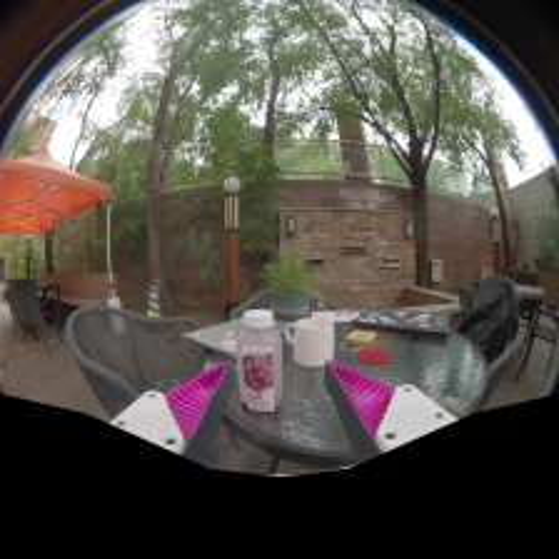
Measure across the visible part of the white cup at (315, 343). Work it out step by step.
Physical size ≈ 10.5 cm
Edge pixels: (290, 343), (333, 343)
Size in pixels = 333 - 290 = 43 px
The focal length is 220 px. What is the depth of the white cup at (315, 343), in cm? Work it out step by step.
Depth = focal length * physical size / size in pixels = 220 * 10.5 / 43 = 53.7 cm
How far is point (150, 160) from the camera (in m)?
2.728
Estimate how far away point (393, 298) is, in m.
3.580
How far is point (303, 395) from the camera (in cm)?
36.9
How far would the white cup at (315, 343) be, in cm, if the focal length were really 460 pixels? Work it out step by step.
Depth = focal length * physical size / size in pixels = 460 * 10.5 / 43 = 112.3 cm
